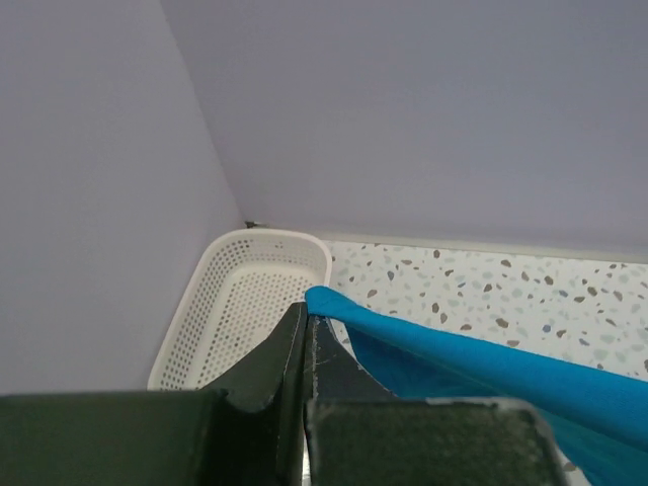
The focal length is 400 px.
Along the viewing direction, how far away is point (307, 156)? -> Roughly 70.3 cm.
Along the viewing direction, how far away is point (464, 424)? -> Roughly 3.2 cm.
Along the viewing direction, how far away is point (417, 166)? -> Roughly 67.7 cm.
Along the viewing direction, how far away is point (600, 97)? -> Roughly 52.9 cm.
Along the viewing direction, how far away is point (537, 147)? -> Roughly 60.5 cm.
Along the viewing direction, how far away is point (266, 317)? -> Roughly 71.6 cm.
